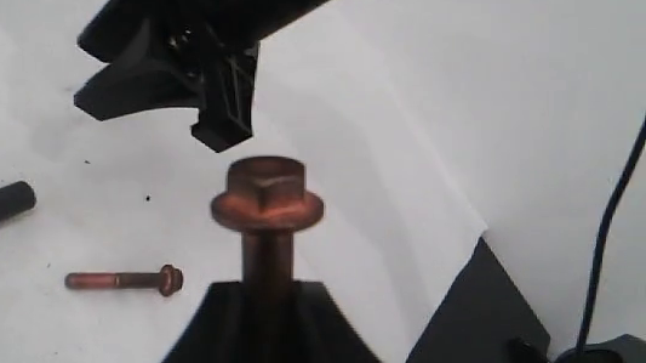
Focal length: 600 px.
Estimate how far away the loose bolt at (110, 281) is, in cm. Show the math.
Real size ≈ 7.4 cm
Endpoints: (64, 281), (183, 281)
Size in pixels = 183 − 64 = 119 px
Distance from the camera = focal length × real size ÷ size in pixels = 600 × 7.4 ÷ 119 = 37.3 cm
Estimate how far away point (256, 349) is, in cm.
10.3
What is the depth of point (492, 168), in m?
0.76
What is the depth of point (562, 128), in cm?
70.2
